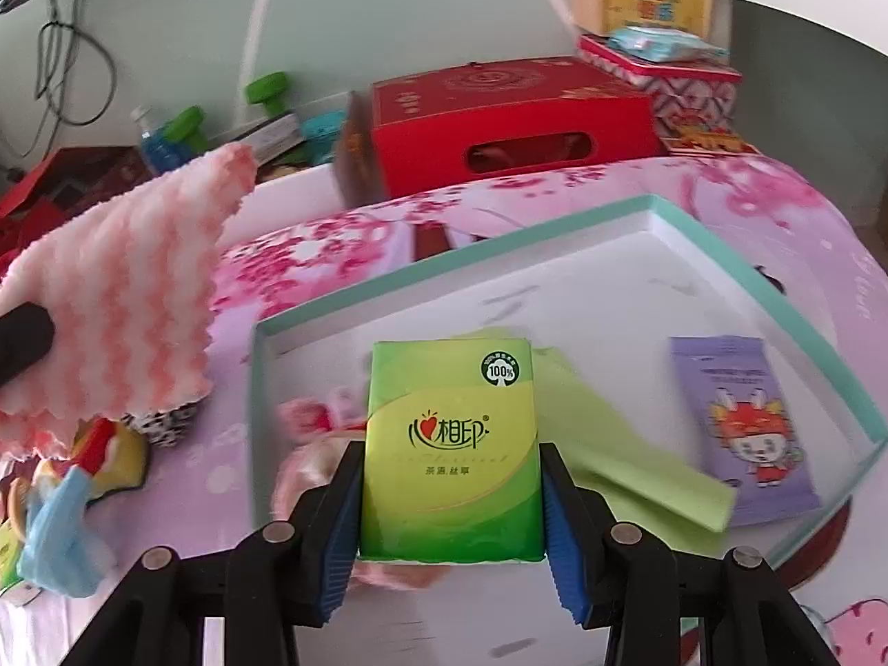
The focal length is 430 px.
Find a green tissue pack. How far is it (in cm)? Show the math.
Location: (453, 447)
Endpoints: (366, 453), (538, 449)
Size in pixels = √((538 - 366)² + (453 - 449)²) = 172 px
Physical size ≈ 4.5 cm
Distance from the camera = focal length · physical size / size in pixels = 430 · 4.5 / 172 = 11.2 cm
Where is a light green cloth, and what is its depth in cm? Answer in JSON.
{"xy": [638, 467], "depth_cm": 14.6}
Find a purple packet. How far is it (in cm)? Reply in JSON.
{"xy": [749, 434], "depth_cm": 15.5}
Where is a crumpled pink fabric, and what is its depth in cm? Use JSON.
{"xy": [316, 467], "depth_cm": 14.9}
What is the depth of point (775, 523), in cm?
13.7
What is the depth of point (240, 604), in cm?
5.5
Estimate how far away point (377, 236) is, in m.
0.33
